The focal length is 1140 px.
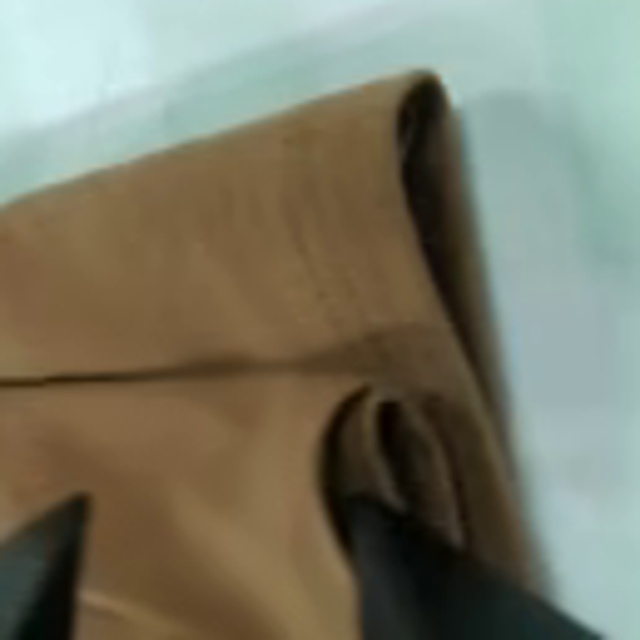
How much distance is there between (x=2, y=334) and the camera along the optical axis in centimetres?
22.5

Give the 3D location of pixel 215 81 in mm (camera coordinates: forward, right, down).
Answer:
(203, -19, -43)

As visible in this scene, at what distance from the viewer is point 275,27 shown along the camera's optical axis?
0.191 meters

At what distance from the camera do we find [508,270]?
0.175 meters

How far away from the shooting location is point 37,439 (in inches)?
8.84

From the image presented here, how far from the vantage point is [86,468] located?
0.712ft

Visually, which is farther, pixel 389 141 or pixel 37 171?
pixel 37 171

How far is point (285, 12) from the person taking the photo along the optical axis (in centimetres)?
18.9

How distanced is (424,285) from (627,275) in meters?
0.028

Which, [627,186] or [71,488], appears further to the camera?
[71,488]

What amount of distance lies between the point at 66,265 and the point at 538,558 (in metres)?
0.097

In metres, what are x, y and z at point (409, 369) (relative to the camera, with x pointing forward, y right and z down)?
(0.176, 0.013, 0.008)

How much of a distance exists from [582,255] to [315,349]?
0.043 m

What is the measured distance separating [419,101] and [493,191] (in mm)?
18

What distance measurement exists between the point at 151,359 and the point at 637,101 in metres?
0.094

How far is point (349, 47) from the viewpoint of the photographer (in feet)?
0.600

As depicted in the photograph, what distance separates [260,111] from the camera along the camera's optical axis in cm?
19.8

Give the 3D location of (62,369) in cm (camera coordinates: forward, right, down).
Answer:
(21.9, -5.0, 1.0)

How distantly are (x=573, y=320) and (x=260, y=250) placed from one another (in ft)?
0.159

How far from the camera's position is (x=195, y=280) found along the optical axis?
190 mm
